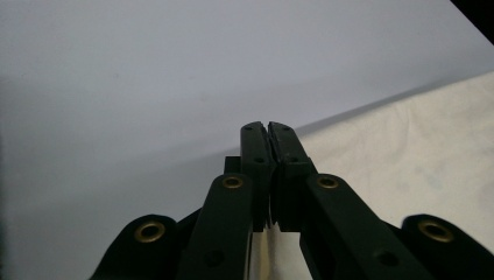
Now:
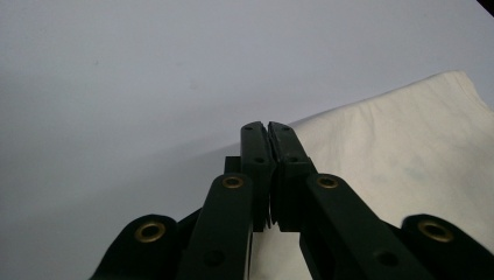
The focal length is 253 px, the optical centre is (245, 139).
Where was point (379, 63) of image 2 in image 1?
[378, 71]
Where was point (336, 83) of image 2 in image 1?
[337, 90]
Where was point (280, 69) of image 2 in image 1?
[283, 76]
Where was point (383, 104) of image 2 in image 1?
[382, 110]
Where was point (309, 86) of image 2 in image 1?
[311, 93]
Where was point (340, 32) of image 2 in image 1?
[341, 40]
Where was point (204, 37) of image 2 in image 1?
[211, 44]
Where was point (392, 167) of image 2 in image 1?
[390, 171]
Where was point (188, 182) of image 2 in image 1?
[196, 183]
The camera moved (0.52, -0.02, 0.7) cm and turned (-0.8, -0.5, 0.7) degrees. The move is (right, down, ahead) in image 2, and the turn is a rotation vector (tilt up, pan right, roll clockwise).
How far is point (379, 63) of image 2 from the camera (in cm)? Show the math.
Match in image 1: (378, 71)
Lens distortion: small
With the camera's turn undone = (378, 71) rotated by (0.8, 0.5, -0.7) degrees = (380, 65)
Disparity in y = 65 − 63 = 2 px, too small to triangulate
Estimated depth ≈ 23.6 cm
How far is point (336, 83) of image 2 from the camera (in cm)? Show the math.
Match in image 1: (337, 90)
Lens distortion: small
With the camera's turn undone = (337, 90) rotated by (0.8, 0.5, -0.7) degrees = (339, 85)
Disparity in x = 339 − 336 = 3 px, too small to triangulate
Estimated depth ≈ 21.0 cm
